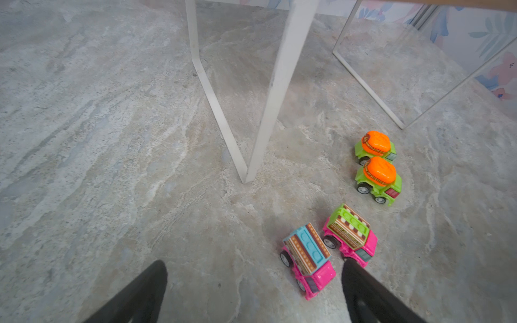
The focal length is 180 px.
- the pink truck near (x=349, y=234) lateral offset from jaws: 8 cm right
- the pink truck near (x=349, y=234) depth value: 16 cm
